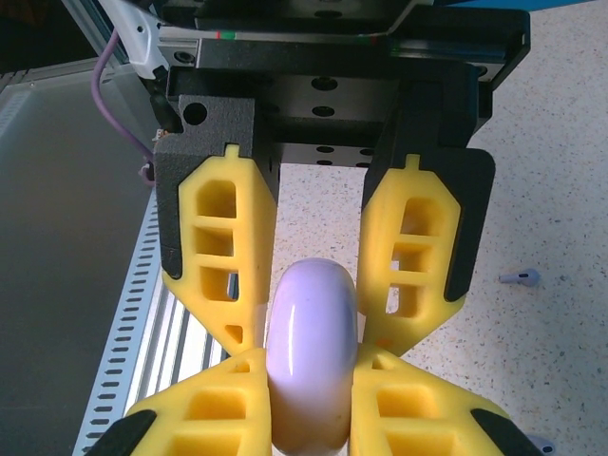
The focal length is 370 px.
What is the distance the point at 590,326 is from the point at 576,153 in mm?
206

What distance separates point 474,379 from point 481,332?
0.04 metres

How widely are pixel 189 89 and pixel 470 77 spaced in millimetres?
75

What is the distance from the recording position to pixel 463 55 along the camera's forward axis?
95 mm

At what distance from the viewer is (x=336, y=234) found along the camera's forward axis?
0.41m

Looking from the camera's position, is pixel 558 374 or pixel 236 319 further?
pixel 558 374

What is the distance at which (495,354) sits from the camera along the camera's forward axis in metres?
0.31

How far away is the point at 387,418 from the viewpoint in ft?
0.20

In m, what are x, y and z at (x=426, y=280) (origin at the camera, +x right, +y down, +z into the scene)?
(0.031, 0.013, 0.097)

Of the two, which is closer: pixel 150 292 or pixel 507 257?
pixel 507 257

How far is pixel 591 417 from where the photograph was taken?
0.28m

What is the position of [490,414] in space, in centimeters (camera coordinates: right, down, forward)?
(3.1, 3.0, 6.1)

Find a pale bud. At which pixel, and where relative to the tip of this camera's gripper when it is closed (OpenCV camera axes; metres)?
(522,277), offset (0.194, 0.007, 0.240)

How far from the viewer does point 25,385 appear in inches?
14.77

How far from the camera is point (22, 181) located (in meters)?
0.56

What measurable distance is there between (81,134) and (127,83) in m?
0.14

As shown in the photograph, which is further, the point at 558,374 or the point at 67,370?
the point at 67,370

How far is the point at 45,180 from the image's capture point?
556 millimetres
